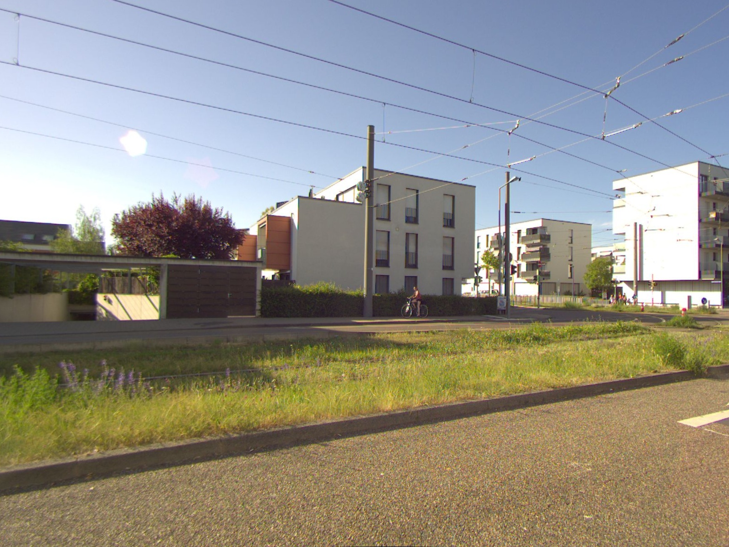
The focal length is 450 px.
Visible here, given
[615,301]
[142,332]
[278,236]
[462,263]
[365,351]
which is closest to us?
[365,351]

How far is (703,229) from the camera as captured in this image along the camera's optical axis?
51.1m

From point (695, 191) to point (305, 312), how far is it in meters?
51.0

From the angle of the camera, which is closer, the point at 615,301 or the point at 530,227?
the point at 615,301

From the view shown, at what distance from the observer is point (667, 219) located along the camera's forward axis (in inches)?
2076

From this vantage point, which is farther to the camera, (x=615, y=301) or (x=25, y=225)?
(x=25, y=225)

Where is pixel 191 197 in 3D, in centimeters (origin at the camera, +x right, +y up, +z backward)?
(-1075, 457, -2869)

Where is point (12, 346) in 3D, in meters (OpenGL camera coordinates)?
(-7.69, -1.54, -10.29)

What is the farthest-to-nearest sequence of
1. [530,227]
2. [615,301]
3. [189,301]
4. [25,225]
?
[530,227]
[25,225]
[615,301]
[189,301]

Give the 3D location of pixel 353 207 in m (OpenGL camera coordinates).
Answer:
(-0.66, 4.00, -28.39)

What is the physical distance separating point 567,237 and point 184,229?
66902 millimetres

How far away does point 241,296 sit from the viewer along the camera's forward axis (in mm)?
21585

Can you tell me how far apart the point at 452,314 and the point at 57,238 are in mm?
46971

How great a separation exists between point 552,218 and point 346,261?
57.2 metres

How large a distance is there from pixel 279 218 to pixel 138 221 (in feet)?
29.7

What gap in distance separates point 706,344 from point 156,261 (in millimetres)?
21276

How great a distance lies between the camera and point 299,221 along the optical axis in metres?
26.7

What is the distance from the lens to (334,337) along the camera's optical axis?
13131 mm

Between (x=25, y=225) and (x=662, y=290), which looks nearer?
(x=662, y=290)

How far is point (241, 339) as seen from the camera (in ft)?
40.3

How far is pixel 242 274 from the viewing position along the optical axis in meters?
21.6

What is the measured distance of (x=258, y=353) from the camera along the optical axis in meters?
9.78

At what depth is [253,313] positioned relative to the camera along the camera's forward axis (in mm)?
21766
